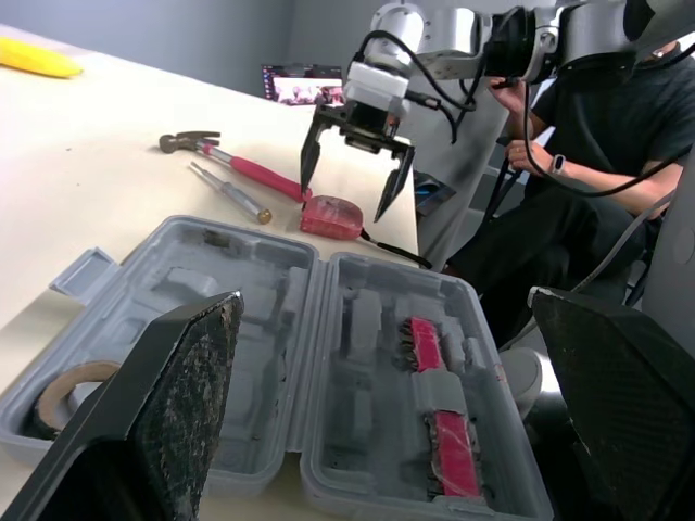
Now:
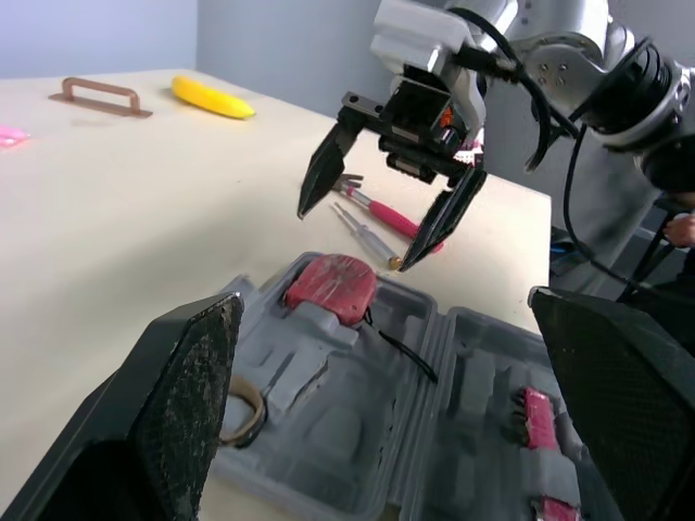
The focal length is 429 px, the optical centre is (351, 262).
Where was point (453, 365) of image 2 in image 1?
[340, 308]
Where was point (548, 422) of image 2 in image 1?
[434, 345]
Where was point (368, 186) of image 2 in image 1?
[226, 142]
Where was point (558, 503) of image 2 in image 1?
[448, 413]
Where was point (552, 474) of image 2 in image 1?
[441, 390]
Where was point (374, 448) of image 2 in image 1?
[269, 403]
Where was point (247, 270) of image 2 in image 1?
[97, 243]
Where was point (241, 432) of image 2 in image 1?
hidden
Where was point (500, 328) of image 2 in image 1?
[379, 267]
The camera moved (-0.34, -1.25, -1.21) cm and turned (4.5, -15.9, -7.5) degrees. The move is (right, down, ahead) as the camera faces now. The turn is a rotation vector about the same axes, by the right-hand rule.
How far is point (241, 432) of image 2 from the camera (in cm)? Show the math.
In image 1: hidden, so can't triangulate
Estimated depth ≈ 20.8 cm
